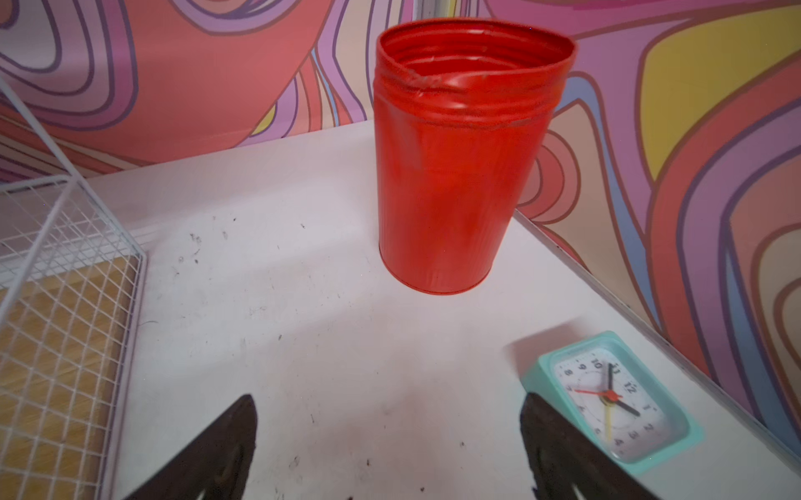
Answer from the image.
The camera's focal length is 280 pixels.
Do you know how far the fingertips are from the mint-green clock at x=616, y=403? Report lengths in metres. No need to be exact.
0.14 m.
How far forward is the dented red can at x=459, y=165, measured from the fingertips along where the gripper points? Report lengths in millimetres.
93 mm.
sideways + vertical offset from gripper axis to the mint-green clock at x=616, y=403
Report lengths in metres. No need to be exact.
Right: 0.12 m / down: 0.05 m.
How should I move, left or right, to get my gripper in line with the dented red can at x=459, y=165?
Right.
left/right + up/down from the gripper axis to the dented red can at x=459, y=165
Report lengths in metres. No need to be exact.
Right: 0.04 m / up: 0.06 m.
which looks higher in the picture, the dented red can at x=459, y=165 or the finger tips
The dented red can at x=459, y=165.
